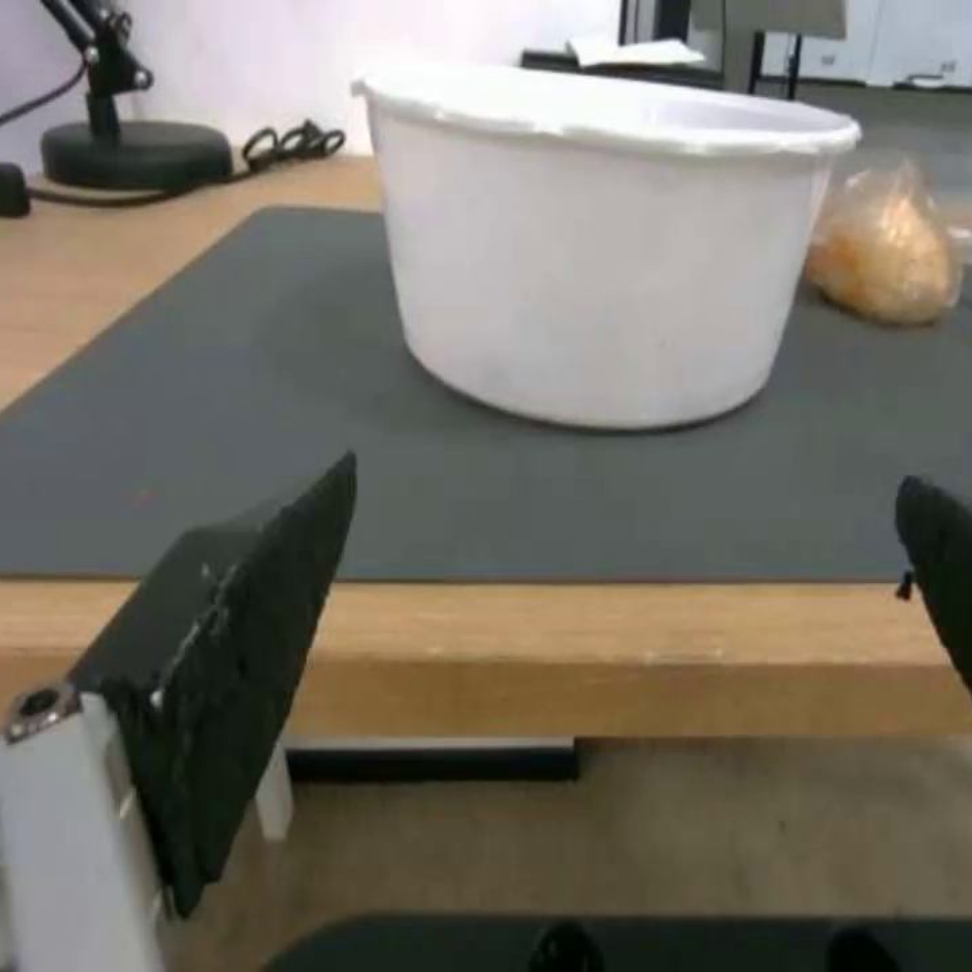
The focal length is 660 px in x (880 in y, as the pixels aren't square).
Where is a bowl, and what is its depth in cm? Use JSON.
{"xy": [601, 258], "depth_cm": 23.4}
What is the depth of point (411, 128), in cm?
23.3
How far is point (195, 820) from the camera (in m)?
0.074
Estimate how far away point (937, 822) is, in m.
1.139
